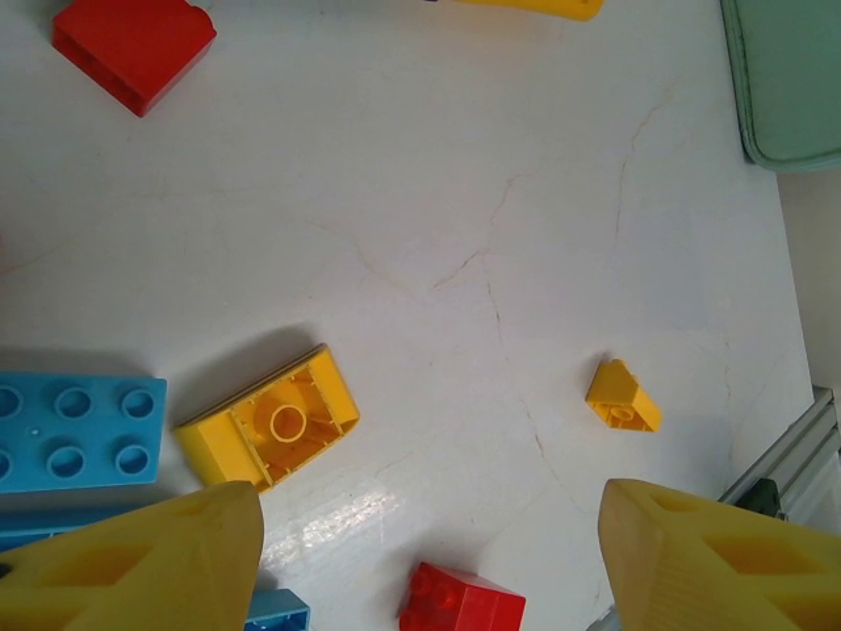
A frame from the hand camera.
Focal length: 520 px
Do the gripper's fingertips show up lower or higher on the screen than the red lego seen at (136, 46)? Lower
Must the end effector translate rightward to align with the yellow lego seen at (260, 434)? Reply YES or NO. NO
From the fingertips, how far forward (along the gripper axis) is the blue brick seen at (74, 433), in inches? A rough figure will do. Approximately 2 inches
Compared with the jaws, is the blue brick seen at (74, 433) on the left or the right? Left
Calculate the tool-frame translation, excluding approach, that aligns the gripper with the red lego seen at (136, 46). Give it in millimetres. Left 95 millimetres, then up 78 millimetres
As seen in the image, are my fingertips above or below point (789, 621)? Above
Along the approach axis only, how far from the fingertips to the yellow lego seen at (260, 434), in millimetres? Approximately 73 millimetres
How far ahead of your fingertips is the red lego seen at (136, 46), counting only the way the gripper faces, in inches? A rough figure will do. Approximately 5 inches
